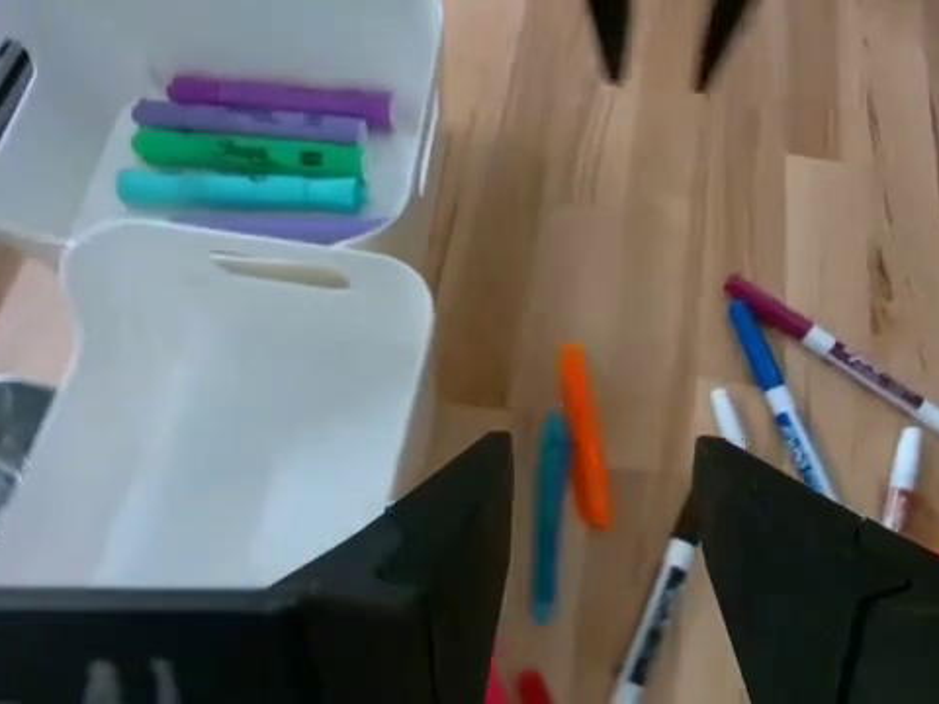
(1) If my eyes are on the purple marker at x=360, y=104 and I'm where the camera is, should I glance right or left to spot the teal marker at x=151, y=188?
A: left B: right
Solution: A
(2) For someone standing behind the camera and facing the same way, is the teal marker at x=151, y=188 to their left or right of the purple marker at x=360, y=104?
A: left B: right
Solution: A
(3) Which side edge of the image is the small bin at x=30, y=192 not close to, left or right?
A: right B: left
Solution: A
